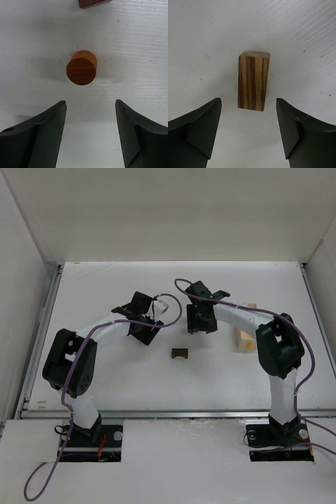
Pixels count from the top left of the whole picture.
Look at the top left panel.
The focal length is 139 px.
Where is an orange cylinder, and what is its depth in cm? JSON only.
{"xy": [82, 67], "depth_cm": 13.1}
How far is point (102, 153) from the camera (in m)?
0.23
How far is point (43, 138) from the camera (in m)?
0.09
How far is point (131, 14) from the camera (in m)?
0.13
